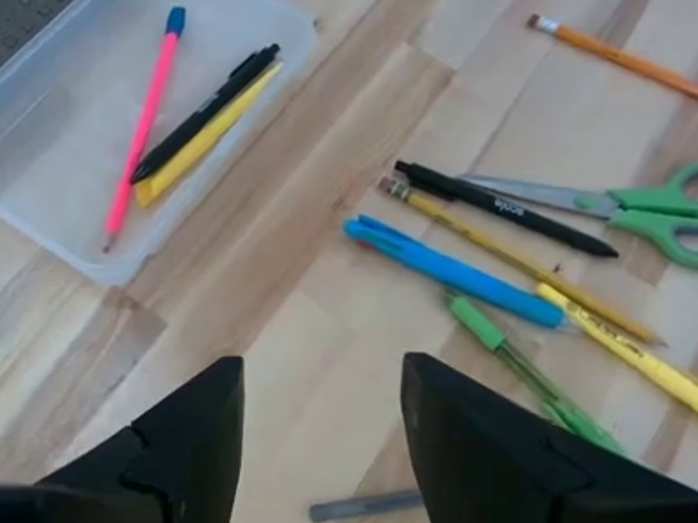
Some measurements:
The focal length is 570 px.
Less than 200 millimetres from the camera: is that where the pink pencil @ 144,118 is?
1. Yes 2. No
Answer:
2.
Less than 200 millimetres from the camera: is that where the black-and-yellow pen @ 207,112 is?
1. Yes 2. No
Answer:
2.
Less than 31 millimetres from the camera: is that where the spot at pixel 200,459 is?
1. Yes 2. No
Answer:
2.
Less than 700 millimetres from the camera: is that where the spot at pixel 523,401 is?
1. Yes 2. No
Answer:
1.
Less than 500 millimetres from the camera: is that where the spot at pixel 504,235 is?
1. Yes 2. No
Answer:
1.
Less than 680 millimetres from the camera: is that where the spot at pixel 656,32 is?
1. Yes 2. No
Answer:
1.
